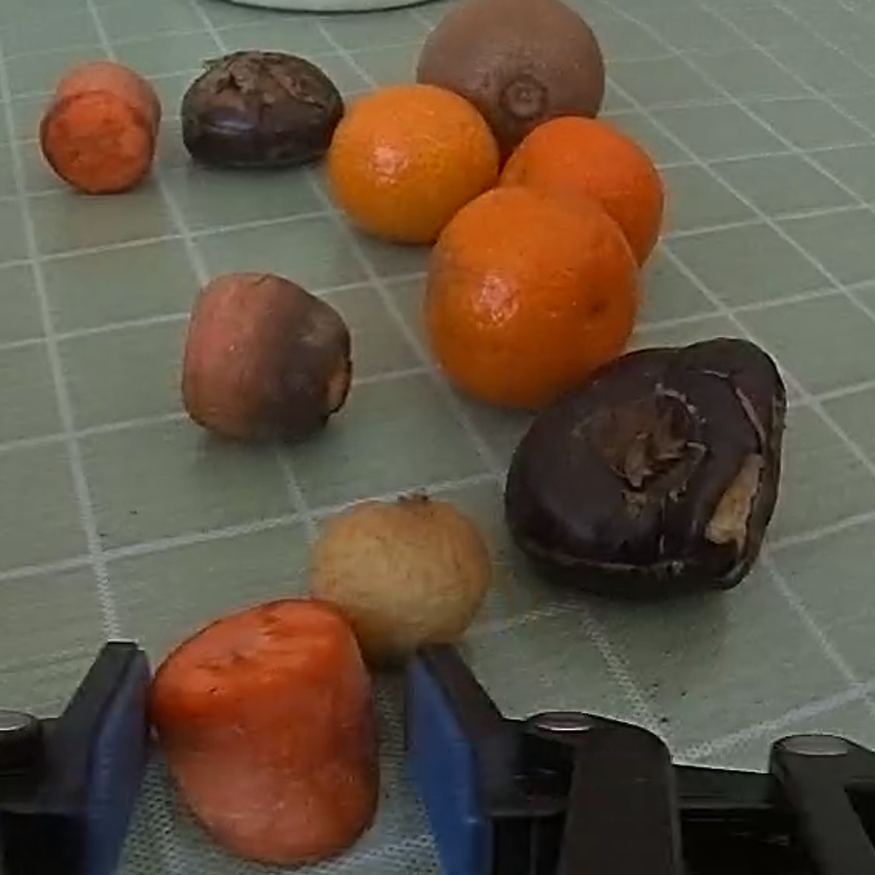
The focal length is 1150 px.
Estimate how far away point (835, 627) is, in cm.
17.9
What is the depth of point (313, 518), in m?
0.206
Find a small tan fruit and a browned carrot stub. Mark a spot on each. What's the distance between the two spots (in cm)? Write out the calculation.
Small tan fruit: at (405, 573), depth ≈ 16.9 cm
Browned carrot stub: at (267, 358), depth ≈ 20.5 cm
Offset in the image plane ≈ 3.9 cm
Depth offset = 20.5 − 16.9 = 3.6 cm
Straight-line distance = √(offset in the image plane² + depth offset²) = √(3.9² + 3.6²) = 5.3 cm
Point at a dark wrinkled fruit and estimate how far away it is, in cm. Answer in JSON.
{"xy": [652, 473], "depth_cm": 17.8}
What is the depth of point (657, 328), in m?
0.249
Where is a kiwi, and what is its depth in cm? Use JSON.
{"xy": [513, 57], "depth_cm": 28.0}
